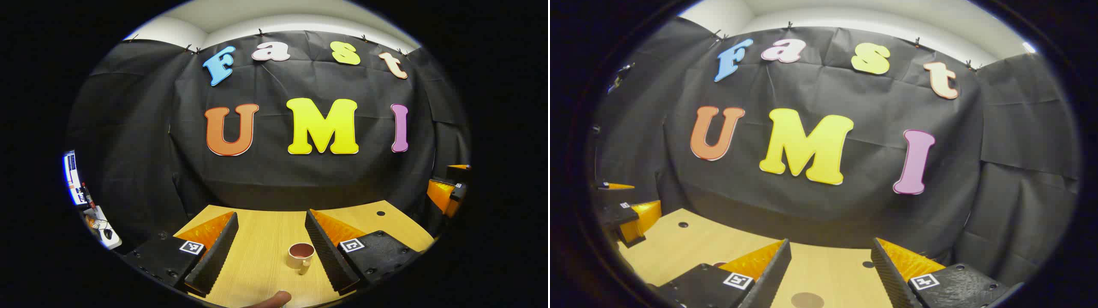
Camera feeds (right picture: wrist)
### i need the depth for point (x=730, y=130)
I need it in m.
0.683 m.

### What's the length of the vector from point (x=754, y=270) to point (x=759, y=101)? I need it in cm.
76.1 cm.

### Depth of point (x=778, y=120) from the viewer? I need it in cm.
67.7 cm.

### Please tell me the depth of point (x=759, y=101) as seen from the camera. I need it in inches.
27.3 in.

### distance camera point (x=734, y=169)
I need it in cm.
66.0 cm.

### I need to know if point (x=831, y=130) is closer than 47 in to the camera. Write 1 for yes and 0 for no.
1

